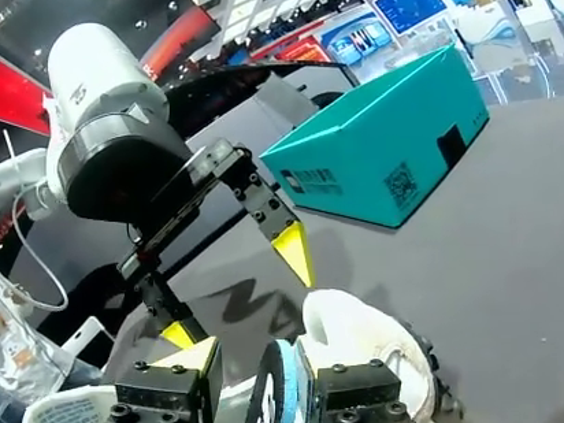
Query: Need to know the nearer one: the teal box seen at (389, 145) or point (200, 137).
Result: teal box seen at (389, 145)
